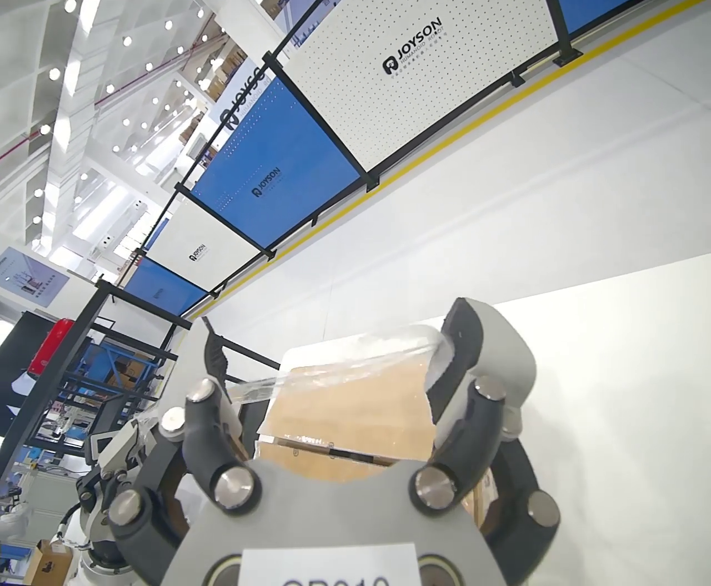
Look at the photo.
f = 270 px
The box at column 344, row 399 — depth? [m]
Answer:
About 0.347 m
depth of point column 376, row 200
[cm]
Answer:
About 219.2 cm
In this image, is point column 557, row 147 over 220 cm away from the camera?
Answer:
No
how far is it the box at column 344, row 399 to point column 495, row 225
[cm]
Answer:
About 125.8 cm
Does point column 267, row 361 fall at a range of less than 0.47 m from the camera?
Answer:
No
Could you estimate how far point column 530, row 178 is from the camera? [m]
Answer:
About 1.244 m
